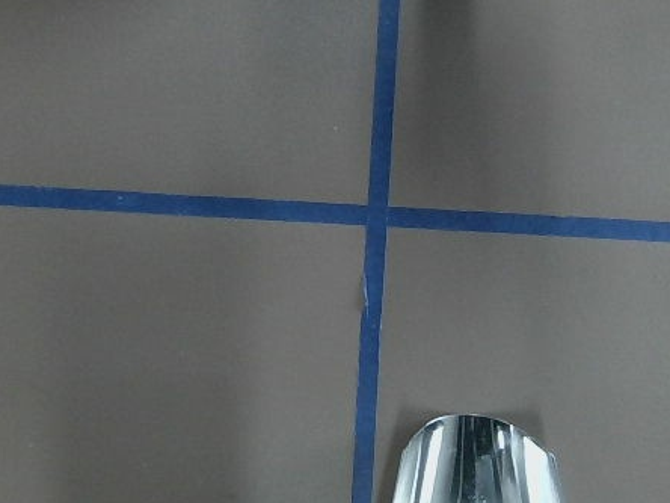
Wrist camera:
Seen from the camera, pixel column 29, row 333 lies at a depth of 0.335 meters.
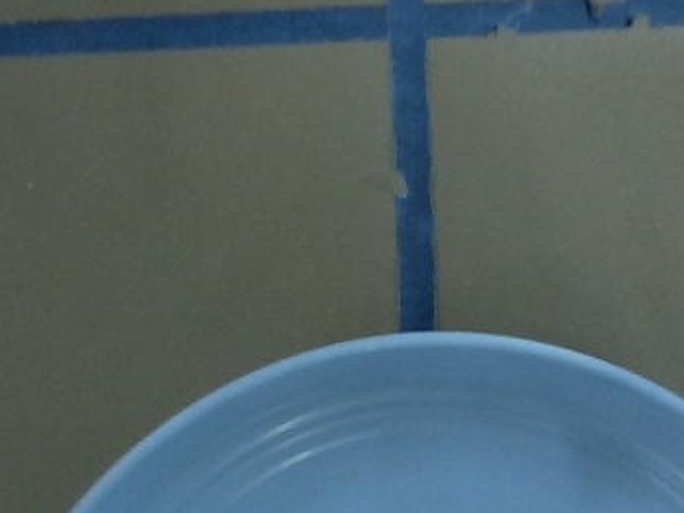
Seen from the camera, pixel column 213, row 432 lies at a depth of 0.208 meters.
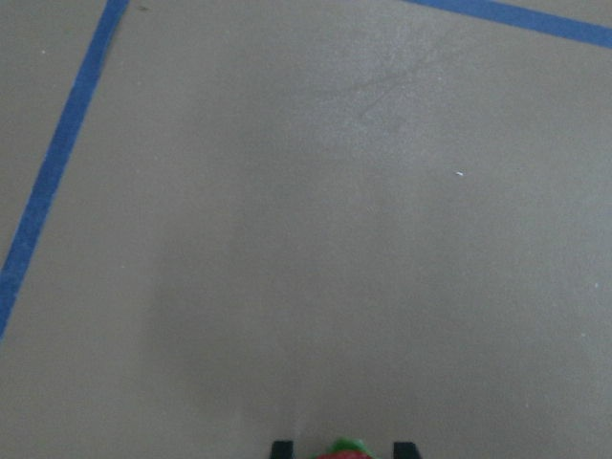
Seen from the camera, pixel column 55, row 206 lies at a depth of 0.175 meters.
